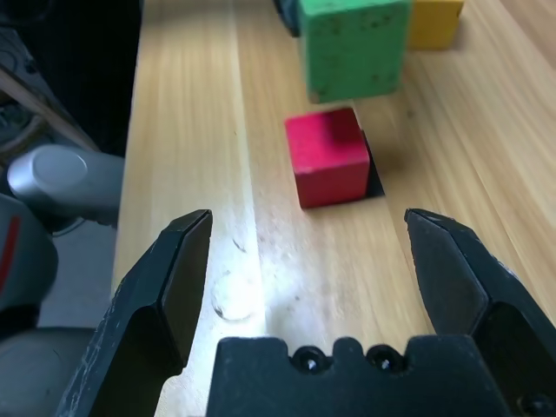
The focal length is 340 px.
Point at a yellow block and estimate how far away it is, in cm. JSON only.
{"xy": [435, 17], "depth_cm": 23.8}
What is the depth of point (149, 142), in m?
0.252
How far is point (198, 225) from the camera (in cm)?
10.8
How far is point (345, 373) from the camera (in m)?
0.058
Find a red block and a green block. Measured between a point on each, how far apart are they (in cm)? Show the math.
Red block: at (331, 161), depth ≈ 17.6 cm
Green block: at (354, 39), depth ≈ 13.7 cm
Difference in the image plane ≈ 4.4 cm
Depth difference = 17.6 - 13.7 = 3.9 cm
Straight-line distance = √(difference in the image plane² + depth difference²) = √(4.4² + 3.9²) = 5.9 cm
